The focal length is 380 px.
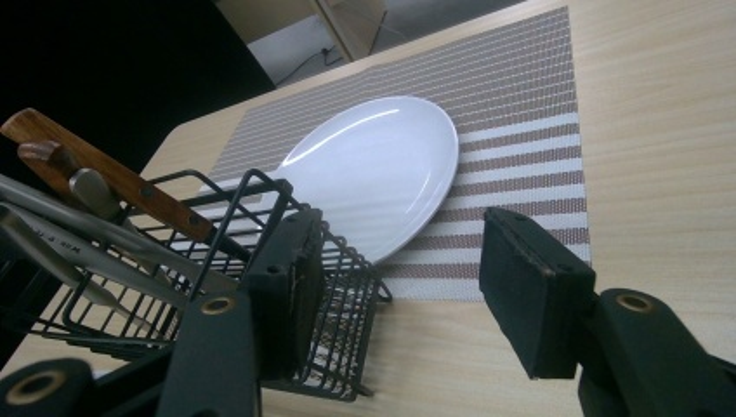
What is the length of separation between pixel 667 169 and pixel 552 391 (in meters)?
0.148

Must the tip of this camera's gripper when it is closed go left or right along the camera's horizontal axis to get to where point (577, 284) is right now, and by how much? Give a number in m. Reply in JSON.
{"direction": "right", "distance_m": 0.030}

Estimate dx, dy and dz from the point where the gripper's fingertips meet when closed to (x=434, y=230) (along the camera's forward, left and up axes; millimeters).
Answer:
(167, -41, -9)

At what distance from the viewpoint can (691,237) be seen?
7.76 inches

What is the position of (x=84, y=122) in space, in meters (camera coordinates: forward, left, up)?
(1.216, 0.922, 0.282)

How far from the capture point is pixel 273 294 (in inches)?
2.66

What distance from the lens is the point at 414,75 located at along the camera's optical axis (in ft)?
1.365

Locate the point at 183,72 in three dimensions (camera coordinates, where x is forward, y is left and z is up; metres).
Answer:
(1.430, 0.705, 0.523)

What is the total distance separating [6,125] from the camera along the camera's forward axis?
16.5 cm

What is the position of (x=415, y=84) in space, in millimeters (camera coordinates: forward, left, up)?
(404, -51, 134)

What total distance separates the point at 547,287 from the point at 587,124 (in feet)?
0.811

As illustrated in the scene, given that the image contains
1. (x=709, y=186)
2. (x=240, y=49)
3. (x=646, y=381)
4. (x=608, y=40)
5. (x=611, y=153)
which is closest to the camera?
(x=646, y=381)

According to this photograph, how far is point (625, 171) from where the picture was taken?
235mm

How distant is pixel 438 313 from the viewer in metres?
0.240

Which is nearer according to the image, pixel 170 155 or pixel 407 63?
pixel 407 63

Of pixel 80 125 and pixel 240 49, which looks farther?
pixel 240 49

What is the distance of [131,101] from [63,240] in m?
1.405

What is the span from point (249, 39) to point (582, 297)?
2.019 metres

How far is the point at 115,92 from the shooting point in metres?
1.282

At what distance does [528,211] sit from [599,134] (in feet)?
0.247

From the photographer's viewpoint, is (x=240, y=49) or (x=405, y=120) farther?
(x=240, y=49)

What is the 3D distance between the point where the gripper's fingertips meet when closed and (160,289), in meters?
0.140

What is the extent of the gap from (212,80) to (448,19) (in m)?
1.091

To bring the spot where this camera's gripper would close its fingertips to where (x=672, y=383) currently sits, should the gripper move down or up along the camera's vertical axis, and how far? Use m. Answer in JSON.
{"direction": "down", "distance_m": 0.017}

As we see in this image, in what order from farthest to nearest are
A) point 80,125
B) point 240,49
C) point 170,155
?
point 240,49
point 80,125
point 170,155

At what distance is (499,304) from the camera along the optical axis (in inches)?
3.53

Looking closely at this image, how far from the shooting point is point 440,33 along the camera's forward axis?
444mm
